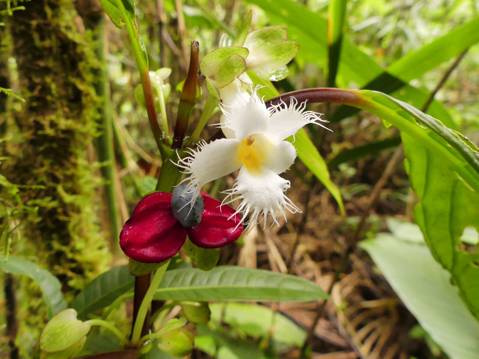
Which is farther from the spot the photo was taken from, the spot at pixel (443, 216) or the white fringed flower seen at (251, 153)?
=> Comparing the spot at pixel (443, 216) with the white fringed flower seen at (251, 153), the object at greater depth is the spot at pixel (443, 216).
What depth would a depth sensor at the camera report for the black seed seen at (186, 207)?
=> Looking through the camera, the black seed seen at (186, 207) is about 3.3 inches away.
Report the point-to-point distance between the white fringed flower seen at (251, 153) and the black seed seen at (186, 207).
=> The distance of the white fringed flower seen at (251, 153) from the black seed seen at (186, 207) is about 0.9 inches.
